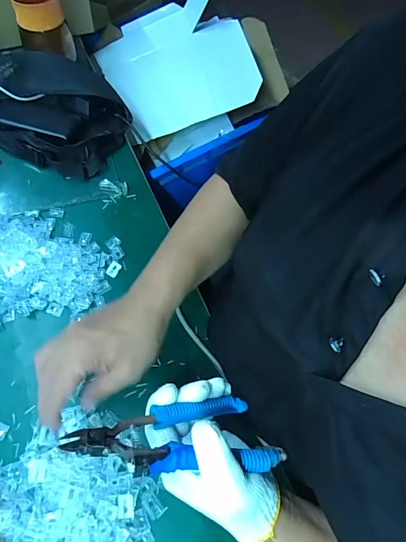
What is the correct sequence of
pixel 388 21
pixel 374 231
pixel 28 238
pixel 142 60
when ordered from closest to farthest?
pixel 374 231 < pixel 388 21 < pixel 28 238 < pixel 142 60

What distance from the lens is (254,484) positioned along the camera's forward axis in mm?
308

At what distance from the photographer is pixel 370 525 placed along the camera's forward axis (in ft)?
0.843

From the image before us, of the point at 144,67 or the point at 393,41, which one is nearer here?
the point at 393,41

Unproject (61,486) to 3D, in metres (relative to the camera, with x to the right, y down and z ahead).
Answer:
(-0.148, 0.222, 0.364)

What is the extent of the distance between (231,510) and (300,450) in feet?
0.262

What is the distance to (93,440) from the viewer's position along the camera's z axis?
0.959ft

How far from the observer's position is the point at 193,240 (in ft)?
1.316

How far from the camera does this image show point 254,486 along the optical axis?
30.7 centimetres

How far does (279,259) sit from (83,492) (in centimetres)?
31.4

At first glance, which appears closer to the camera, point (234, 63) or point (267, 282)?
point (267, 282)

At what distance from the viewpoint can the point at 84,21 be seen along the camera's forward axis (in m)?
0.711

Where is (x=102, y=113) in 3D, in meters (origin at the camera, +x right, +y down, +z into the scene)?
(-0.179, -0.282, 0.589)

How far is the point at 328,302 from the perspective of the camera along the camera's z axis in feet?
0.829

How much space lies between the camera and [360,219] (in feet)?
0.743

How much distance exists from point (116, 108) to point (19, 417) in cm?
49.5

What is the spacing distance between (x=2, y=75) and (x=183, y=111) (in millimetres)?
453

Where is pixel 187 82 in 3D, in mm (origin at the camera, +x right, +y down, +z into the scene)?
(-40, -477, 846)

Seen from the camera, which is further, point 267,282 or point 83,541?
point 83,541

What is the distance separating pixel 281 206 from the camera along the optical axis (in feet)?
0.975

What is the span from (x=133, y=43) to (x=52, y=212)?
1.690 ft

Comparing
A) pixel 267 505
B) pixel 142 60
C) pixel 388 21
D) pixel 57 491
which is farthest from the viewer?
pixel 142 60
